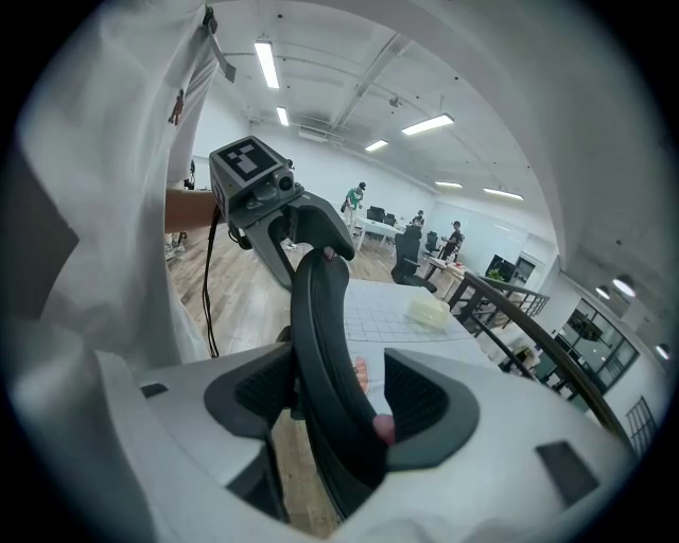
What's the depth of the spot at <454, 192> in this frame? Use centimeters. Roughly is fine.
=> approximately 488 centimeters
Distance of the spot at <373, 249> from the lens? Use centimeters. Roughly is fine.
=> approximately 439 centimeters
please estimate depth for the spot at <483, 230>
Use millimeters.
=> approximately 3908 millimeters
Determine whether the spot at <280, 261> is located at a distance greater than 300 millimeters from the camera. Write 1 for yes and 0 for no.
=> 0
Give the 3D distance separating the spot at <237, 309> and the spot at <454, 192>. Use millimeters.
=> approximately 7061 millimeters
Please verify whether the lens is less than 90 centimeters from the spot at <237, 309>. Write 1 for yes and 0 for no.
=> 0
